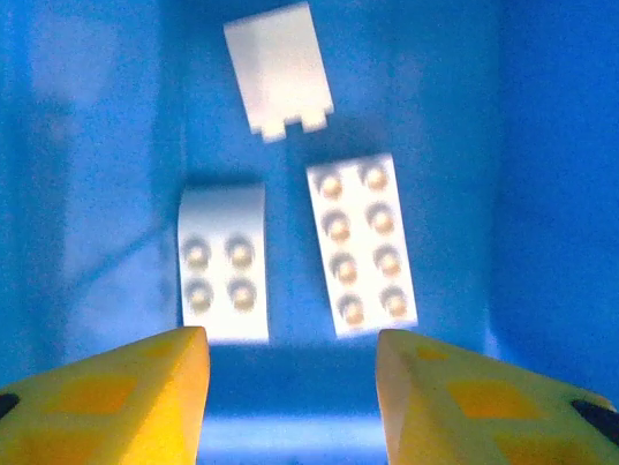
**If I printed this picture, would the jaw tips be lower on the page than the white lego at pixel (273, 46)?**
yes

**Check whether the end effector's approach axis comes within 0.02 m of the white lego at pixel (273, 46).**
no

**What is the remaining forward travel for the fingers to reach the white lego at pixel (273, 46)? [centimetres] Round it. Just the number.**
10

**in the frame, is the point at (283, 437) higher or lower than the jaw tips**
lower

